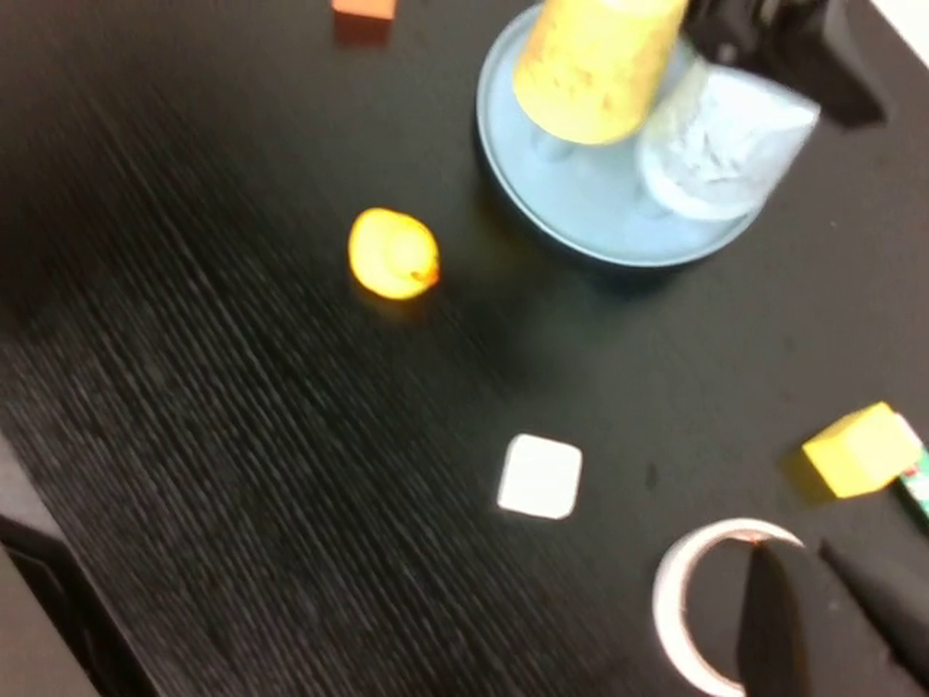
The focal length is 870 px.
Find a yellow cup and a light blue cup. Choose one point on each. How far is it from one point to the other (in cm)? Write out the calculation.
Yellow cup: pixel (595, 58), depth: about 44.3 cm
Light blue cup: pixel (719, 138), depth: about 44.4 cm
Offset in the image plane: about 7.4 cm
Depth offset = 44.4 - 44.3 = 0.1 cm
Straight-line distance = sqrt(offset in the image plane^2 + depth offset^2) = sqrt(7.4^2 + 0.1^2) = 7.4 cm
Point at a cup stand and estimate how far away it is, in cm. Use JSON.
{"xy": [581, 204], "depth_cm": 55.3}
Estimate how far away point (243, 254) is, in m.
0.507
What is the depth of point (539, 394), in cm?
51.1
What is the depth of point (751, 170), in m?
0.457
